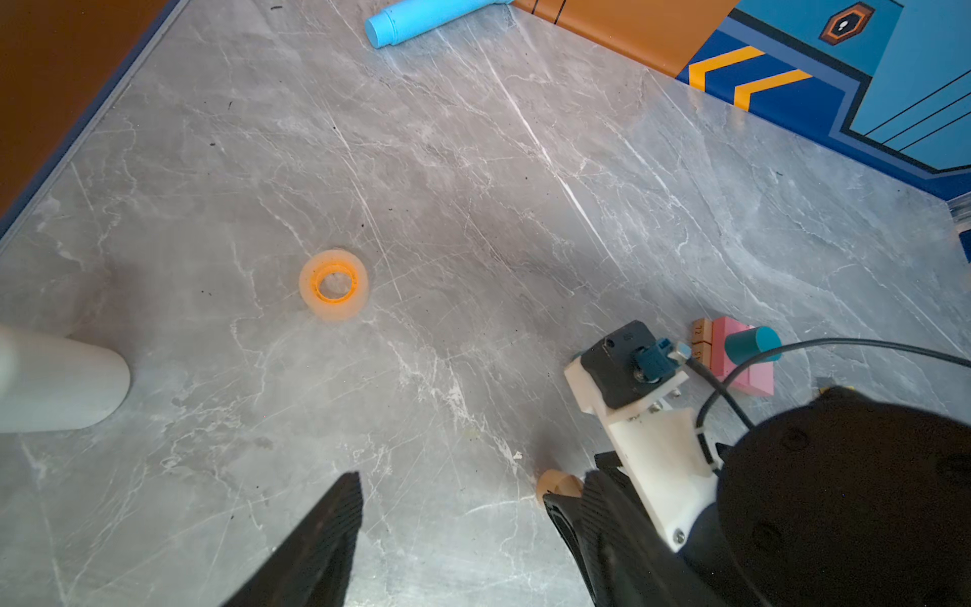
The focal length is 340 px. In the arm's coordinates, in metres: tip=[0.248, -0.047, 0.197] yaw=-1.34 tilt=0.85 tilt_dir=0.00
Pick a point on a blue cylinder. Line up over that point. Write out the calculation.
Blue cylinder: at (751, 344)
Where the gripper would land: (408, 454)
Gap right in the image ≈ 0.295 m
Gap up in the image ≈ 0.082 m
Image right, in the arm's axes = (cos(yaw), sin(yaw)) = (cos(-1.34), sin(-1.34)) = (0.229, -0.973)
Image up, in the arm's axes = (-sin(yaw), cos(yaw)) = (0.973, 0.229)
Move = gap right * image right + gap up * image up = 0.295 * (0.229, -0.973) + 0.082 * (0.973, 0.229) = (0.147, -0.268) m
Goal = tip + move = (0.248, -0.047) + (0.147, -0.268) = (0.395, -0.315) m
Distance to move = sqrt(0.147^2 + (-0.268)^2) = 0.306 m
Lined up to begin with (within 0.02 m)? 0.306 >= 0.02, so no
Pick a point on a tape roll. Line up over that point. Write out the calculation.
Tape roll: at (333, 284)
Where the gripper would land: (408, 454)
Gap right in the image ≈ -0.069 m
Gap up in the image ≈ 0.124 m
Image right, in the arm's axes = (cos(yaw), sin(yaw)) = (cos(-1.34), sin(-1.34)) = (0.229, -0.973)
Image up, in the arm's axes = (-sin(yaw), cos(yaw)) = (0.973, 0.229)
Move = gap right * image right + gap up * image up = -0.069 * (0.229, -0.973) + 0.124 * (0.973, 0.229) = (0.105, 0.096) m
Goal = tip + move = (0.248, -0.047) + (0.105, 0.096) = (0.353, 0.049) m
Distance to move = sqrt(0.105^2 + 0.096^2) = 0.142 m
Lined up to begin with (within 0.02 m)? 0.142 >= 0.02, so no
